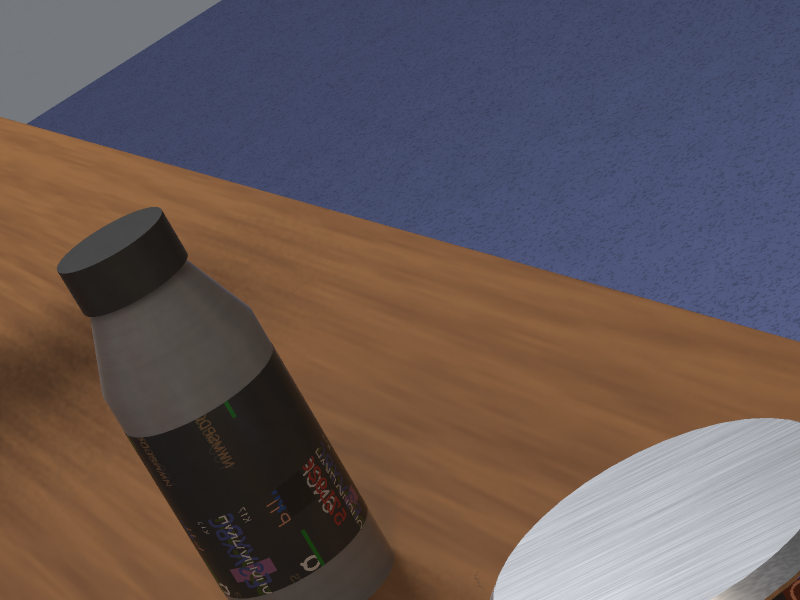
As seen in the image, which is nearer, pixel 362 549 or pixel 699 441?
pixel 699 441

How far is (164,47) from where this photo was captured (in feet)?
17.02

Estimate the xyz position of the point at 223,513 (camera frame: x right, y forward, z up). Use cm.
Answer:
(-4.4, 63.3, -5.3)

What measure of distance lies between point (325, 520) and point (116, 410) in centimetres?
5.9

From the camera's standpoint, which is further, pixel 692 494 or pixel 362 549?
pixel 362 549

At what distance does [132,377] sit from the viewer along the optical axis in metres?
0.62

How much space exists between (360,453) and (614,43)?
2947mm

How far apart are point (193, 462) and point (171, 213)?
17.85 inches

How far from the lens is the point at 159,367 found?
2.035 feet

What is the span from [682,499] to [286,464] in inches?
5.37

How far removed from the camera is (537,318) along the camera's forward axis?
0.76 metres

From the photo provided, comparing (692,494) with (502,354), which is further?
(502,354)

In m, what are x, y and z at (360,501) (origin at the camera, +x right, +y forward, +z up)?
(-0.010, 0.654, -0.052)

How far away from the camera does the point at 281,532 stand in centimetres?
63.5

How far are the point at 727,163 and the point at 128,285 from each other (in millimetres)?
2408

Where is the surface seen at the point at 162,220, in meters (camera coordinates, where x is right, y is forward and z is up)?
(-0.059, 0.625, 0.020)

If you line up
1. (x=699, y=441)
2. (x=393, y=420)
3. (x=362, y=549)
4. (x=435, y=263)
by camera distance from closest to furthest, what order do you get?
(x=699, y=441), (x=362, y=549), (x=393, y=420), (x=435, y=263)

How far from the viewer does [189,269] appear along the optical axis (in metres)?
0.63

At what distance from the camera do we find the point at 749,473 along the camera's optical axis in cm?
52.3

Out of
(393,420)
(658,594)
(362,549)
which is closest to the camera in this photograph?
(658,594)

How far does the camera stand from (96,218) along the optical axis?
1128 mm

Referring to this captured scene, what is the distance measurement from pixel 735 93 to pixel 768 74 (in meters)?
0.05

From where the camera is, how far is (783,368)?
645mm
